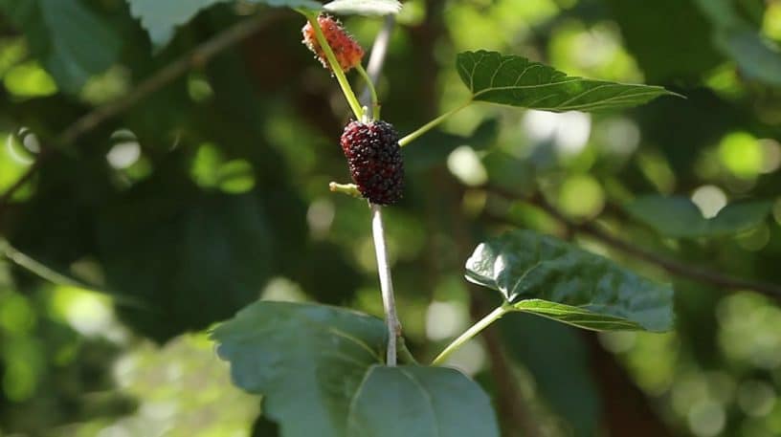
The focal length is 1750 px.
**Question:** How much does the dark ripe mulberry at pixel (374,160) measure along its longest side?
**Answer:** 0.9 inches

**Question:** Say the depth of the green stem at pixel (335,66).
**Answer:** 17.8 inches

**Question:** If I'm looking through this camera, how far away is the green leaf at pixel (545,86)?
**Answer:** 18.2 inches

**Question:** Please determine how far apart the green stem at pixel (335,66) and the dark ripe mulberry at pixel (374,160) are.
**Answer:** 1.1 inches

